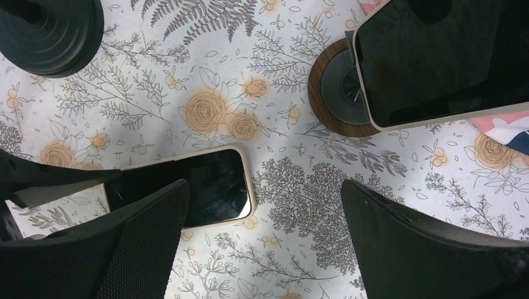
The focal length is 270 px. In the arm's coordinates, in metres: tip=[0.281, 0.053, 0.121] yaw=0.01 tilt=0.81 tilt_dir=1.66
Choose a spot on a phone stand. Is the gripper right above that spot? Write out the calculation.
Phone stand: pixel (339, 107)
Going straight down, the gripper lands at: (276, 162)
Error right in the picture ~ 0.058 m
Error up in the picture ~ 0.052 m
Picture right, in the arm's axes = (cos(yaw), sin(yaw)) = (cos(0.01), sin(0.01)) = (1.000, 0.010)
Picture up, in the arm's axes = (-sin(yaw), cos(yaw)) = (-0.010, 1.000)
Move = error right * picture right + error up * picture up = 0.058 * (1.000, 0.010) + 0.052 * (-0.010, 1.000) = (0.057, 0.053) m
New position = tip + move = (0.281, 0.053) + (0.057, 0.053) = (0.338, 0.106) m
Distance to move = sqrt(0.057**2 + 0.053**2) = 0.078 m
Lined up (within 0.02 m)? 0.078 >= 0.02, so no
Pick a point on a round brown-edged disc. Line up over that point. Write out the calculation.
Round brown-edged disc: pixel (347, 130)
Going straight down, the gripper lands at: (276, 162)
Error right in the picture ~ 0.066 m
Error up in the picture ~ 0.031 m
Picture right, in the arm's axes = (cos(yaw), sin(yaw)) = (cos(0.01), sin(0.01)) = (1.000, 0.010)
Picture up, in the arm's axes = (-sin(yaw), cos(yaw)) = (-0.010, 1.000)
Move = error right * picture right + error up * picture up = 0.066 * (1.000, 0.010) + 0.031 * (-0.010, 1.000) = (0.066, 0.032) m
New position = tip + move = (0.281, 0.053) + (0.066, 0.032) = (0.347, 0.085) m
Distance to move = sqrt(0.066**2 + 0.032**2) = 0.073 m
Lined up already (within 0.02 m)? 0.073 >= 0.02, so no
